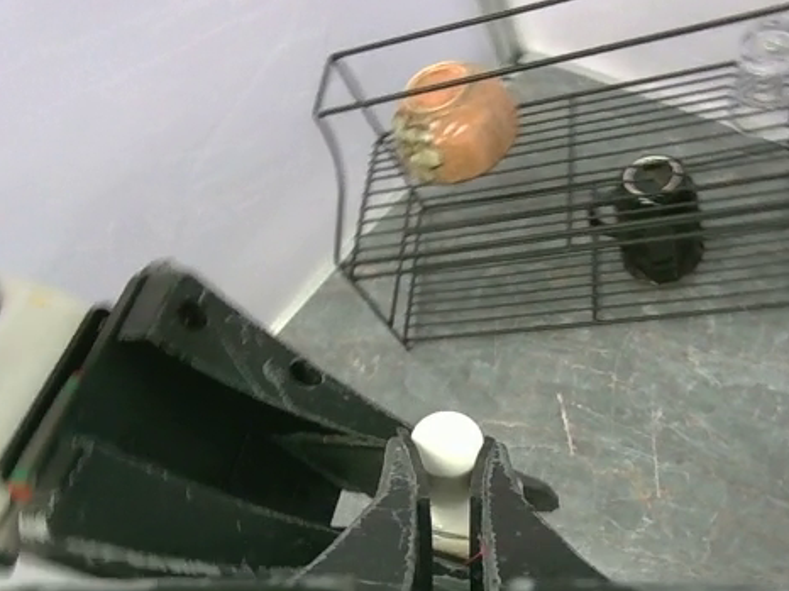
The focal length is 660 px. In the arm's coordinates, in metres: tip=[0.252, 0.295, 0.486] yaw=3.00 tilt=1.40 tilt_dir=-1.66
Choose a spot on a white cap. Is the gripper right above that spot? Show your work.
White cap: at (447, 439)
Spot straight below the gripper: (457, 456)
Gap right in the image ≈ 0.002 m
Gap up in the image ≈ -0.001 m
Image right, in the arm's axes = (cos(yaw), sin(yaw)) = (cos(3.00), sin(3.00)) = (-0.990, 0.141)
Image up, in the arm's axes = (-sin(yaw), cos(yaw)) = (-0.141, -0.990)
Move = gap right × image right + gap up × image up = 0.002 × (-0.990, 0.141) + (-0.001) × (-0.141, -0.990) = (-0.002, 0.001) m
Goal = tip + move = (0.252, 0.295) + (-0.002, 0.001) = (0.250, 0.296) m
Distance to move = √((-0.002)² + 0.001²) = 0.002 m
Lined up (within 0.02 m)? 0.002 < 0.02, so yes
